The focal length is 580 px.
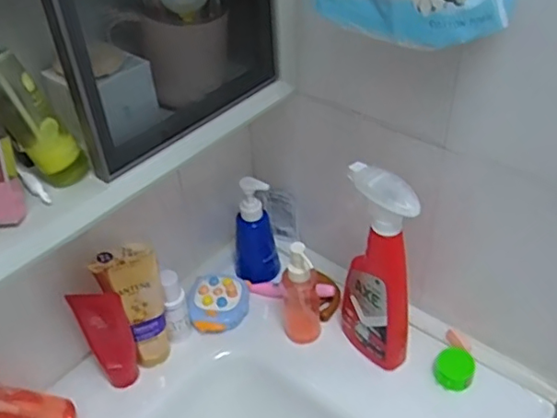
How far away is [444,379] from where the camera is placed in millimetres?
692

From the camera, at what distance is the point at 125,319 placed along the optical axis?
0.68 meters

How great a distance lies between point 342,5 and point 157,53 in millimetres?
190

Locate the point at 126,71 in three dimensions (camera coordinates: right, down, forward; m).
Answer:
(-0.135, -0.122, 0.523)

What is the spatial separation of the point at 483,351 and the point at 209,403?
35.8 centimetres

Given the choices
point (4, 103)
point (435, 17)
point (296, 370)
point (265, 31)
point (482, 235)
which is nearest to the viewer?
point (435, 17)

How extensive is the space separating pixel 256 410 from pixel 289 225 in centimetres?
26.6

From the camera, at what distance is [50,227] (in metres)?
0.50

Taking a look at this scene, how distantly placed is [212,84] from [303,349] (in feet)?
1.21

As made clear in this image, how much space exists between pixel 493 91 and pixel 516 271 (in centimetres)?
23.5

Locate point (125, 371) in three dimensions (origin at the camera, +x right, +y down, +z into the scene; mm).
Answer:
(-185, 198, 715)

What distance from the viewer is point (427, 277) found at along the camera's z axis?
2.532 ft

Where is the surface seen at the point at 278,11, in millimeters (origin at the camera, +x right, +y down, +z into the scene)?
(0, -201, 593)

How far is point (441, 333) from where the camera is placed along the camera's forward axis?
755 millimetres

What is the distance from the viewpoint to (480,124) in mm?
588

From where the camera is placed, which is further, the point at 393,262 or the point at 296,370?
the point at 296,370

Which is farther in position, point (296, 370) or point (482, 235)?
point (296, 370)

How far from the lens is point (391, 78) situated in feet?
2.04

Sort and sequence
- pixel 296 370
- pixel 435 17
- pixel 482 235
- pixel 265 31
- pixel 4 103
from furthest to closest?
pixel 296 370 → pixel 482 235 → pixel 265 31 → pixel 4 103 → pixel 435 17

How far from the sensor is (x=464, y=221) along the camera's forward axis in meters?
0.68

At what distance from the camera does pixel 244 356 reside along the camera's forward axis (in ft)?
2.52

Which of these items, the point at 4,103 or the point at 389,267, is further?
the point at 389,267

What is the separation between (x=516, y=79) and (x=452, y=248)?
9.94 inches
